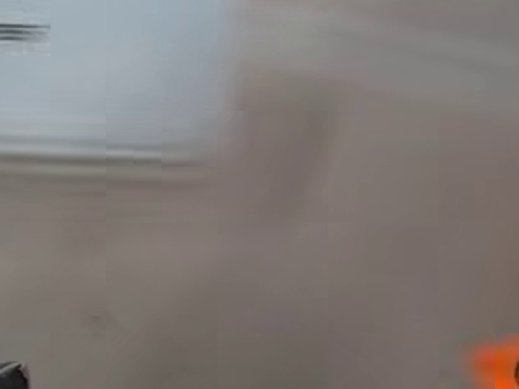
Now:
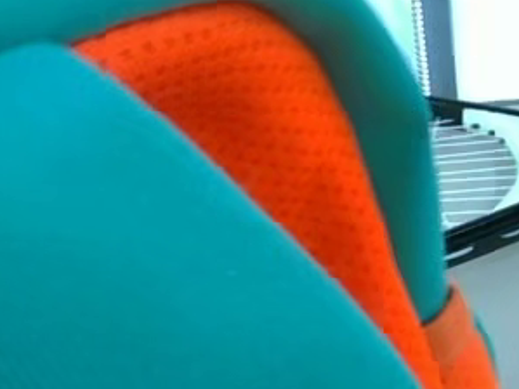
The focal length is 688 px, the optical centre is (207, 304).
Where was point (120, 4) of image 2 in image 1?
out of view
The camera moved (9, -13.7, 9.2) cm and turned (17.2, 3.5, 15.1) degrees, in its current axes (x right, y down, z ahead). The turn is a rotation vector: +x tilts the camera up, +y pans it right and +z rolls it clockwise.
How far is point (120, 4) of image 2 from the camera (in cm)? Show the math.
Same point in image 1: out of view, so can't triangulate
Depth ≈ 6.6 cm
